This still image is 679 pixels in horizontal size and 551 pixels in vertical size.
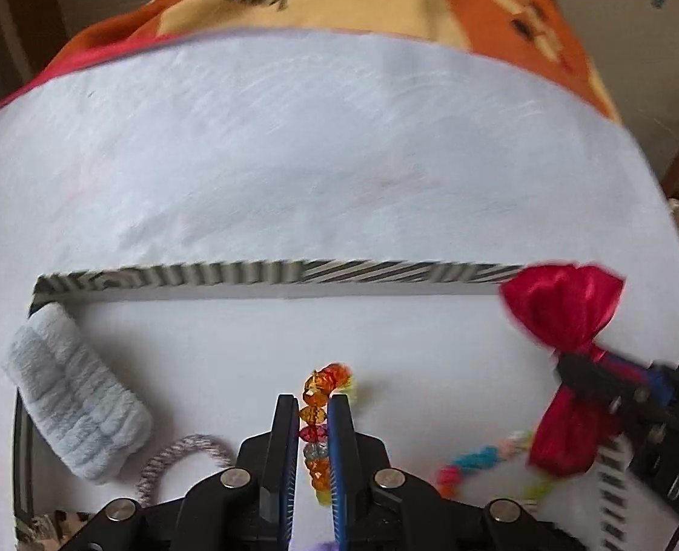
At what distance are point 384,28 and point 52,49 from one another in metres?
0.566

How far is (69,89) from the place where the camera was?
20.8 cm

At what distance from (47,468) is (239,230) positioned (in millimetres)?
180

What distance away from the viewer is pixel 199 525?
0.194 ft

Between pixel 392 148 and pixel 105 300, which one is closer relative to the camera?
pixel 105 300

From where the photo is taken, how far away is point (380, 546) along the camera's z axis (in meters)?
0.066

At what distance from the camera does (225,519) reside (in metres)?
0.064

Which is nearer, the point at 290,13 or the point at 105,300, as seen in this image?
the point at 105,300

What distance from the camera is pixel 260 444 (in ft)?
0.321

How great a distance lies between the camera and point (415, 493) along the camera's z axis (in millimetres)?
75

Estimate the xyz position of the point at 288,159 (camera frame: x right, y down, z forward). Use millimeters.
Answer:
(-32, -75, 231)

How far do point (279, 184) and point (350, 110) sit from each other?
74mm

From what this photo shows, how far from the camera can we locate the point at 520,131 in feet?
0.894

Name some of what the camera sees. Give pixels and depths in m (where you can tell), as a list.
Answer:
- multicolour bead bracelet [314, 431]
- round bench [289, 159]: 0.231 m

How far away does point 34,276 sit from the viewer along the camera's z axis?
183 millimetres

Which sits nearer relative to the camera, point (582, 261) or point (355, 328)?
point (355, 328)

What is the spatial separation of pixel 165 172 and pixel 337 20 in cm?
18.4

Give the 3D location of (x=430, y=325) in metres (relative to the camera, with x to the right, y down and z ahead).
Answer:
(0.055, 0.029, 0.217)
